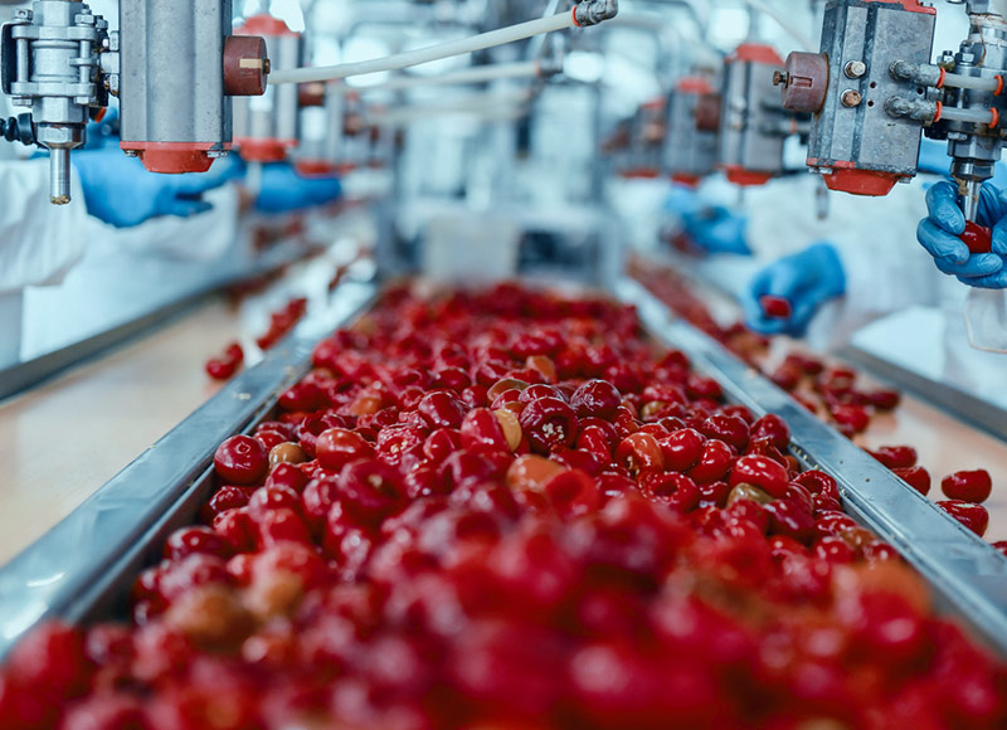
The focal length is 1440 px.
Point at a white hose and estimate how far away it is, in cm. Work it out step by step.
Location: (426, 53)
Endpoints: (272, 83), (574, 23)
Size in pixels = sqrt((574 - 272)^2 + (83 - 23)^2) = 308 px
Real size: about 25.4 cm
Distance from the camera = focal length * real size / size in pixels = 1440 * 25.4 / 308 = 118.8 cm
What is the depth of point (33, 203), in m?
1.398
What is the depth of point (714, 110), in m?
1.592
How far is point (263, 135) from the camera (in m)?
1.538
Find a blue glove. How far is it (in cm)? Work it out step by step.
Location: (141, 186)
Endpoints: (81, 181), (232, 178)
Size in pixels = sqrt((232 - 81)^2 + (181 - 178)^2) = 151 px
Real size: about 15.9 cm
Distance from the camera = focal length * real size / size in pixels = 1440 * 15.9 / 151 = 151.6 cm
